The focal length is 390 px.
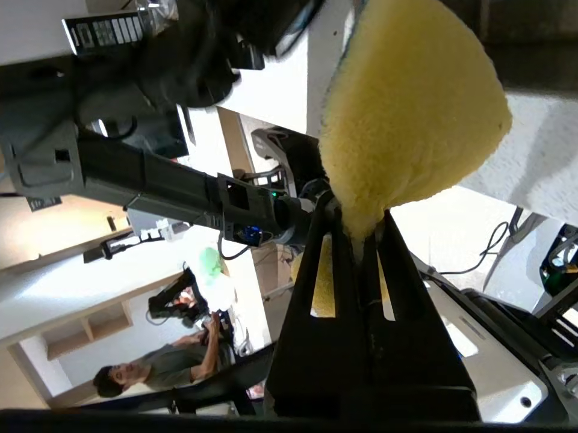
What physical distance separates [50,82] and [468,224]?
1521 mm

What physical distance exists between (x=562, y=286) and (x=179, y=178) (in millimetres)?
1005

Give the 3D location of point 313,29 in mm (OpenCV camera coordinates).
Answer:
(35, -261, 537)

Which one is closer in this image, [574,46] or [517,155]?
[517,155]

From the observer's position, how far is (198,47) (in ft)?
1.05

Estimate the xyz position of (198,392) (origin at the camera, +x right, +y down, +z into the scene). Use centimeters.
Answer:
(-7.4, 14.5, 32.6)

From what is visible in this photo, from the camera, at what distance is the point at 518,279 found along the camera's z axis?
42.48 inches

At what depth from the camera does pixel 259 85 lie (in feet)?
2.50

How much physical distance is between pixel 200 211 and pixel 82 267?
10.402 ft

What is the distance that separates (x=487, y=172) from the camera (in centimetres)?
35.3

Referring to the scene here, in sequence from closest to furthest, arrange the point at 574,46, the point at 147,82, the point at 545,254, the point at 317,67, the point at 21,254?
the point at 147,82, the point at 574,46, the point at 317,67, the point at 545,254, the point at 21,254

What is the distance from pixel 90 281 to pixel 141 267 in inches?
15.65

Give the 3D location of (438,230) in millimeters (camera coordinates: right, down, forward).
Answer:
(664, 60, 1699)

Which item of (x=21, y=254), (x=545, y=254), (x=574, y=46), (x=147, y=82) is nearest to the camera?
(x=147, y=82)

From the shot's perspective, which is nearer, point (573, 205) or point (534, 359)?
point (573, 205)

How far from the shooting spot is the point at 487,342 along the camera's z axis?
45.3 centimetres

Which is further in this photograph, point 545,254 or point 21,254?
point 21,254

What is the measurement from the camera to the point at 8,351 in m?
3.02

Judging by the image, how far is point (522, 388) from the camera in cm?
41.5

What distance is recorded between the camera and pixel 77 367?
4843 mm

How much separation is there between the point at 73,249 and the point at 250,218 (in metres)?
3.18

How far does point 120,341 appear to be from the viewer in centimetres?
507.7

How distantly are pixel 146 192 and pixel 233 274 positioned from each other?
129.0 cm
